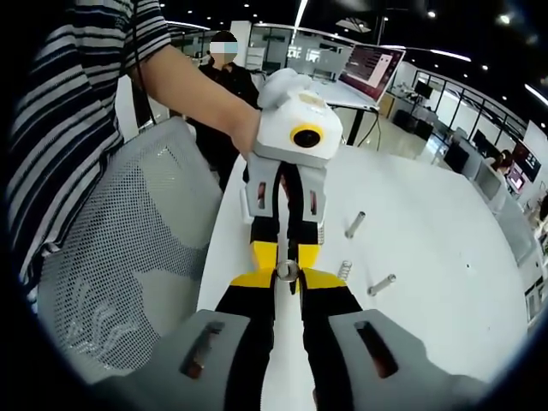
Give the depth of pixel (413, 233) relative to the camera. Give it in cm.
34.9 cm
Of the two, pixel (398, 165) and pixel (174, 144), which one is farther back?
pixel (398, 165)
What is the depth value of pixel (325, 266) in cm?
26.7 cm
Which of pixel (271, 88) and pixel (308, 282) is at the front, depth-wise?
pixel (308, 282)
